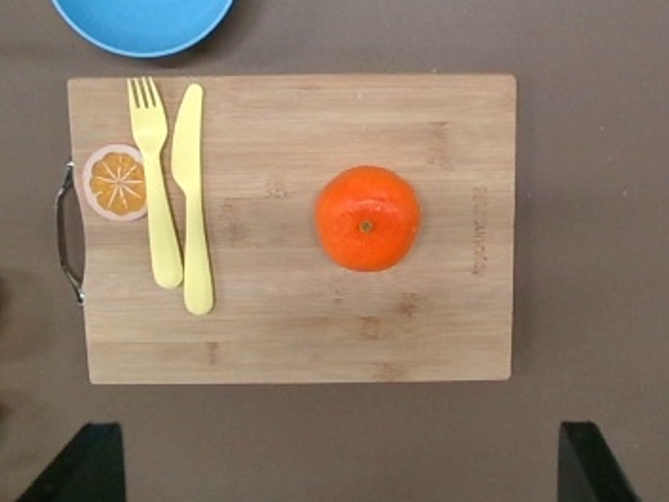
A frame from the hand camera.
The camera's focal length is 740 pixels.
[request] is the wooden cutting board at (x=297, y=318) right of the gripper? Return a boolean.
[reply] False
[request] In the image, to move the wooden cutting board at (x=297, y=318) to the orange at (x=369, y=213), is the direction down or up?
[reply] Up
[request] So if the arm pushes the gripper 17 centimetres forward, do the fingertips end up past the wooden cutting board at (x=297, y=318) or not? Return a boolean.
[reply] False
